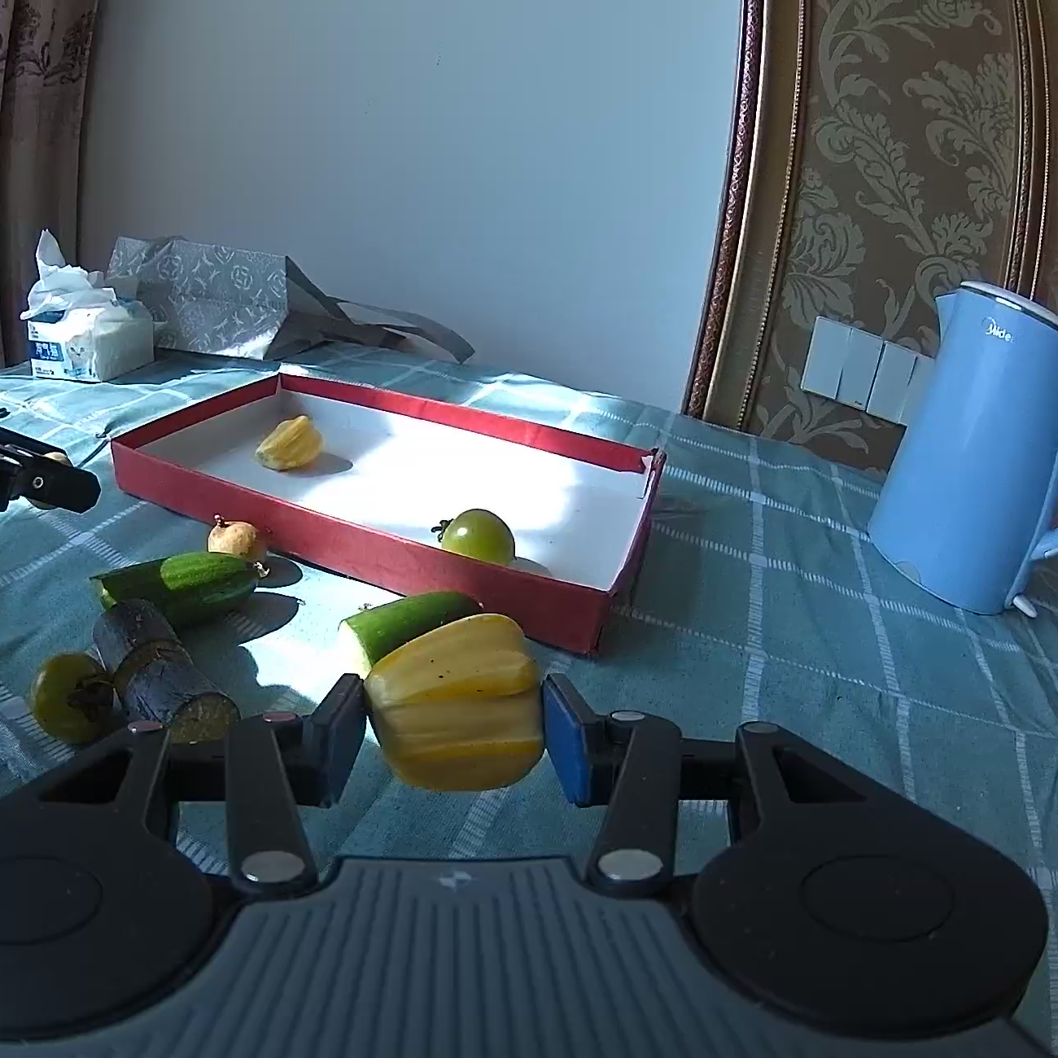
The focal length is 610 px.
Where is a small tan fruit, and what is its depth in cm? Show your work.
Pixel: (293, 446)
Edges: (263, 464), (315, 429)
Size in the image = sqrt((315 - 263)^2 + (464 - 429)^2) = 63 px
Real size: about 4.1 cm
Depth = focal length * real size / size in the image = 610 * 4.1 / 63 = 39.7 cm
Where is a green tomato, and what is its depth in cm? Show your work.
Pixel: (478, 534)
Edges: (441, 522), (514, 544)
Size in the image = sqrt((514 - 441)^2 + (544 - 522)^2) = 76 px
Real size: about 3.9 cm
Depth = focal length * real size / size in the image = 610 * 3.9 / 76 = 31.3 cm
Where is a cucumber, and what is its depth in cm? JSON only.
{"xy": [369, 633], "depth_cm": 22.3}
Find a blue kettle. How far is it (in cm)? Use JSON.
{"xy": [962, 516], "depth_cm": 32.3}
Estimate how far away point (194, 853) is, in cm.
15.6
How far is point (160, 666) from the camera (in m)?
0.192
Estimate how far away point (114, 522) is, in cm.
32.4
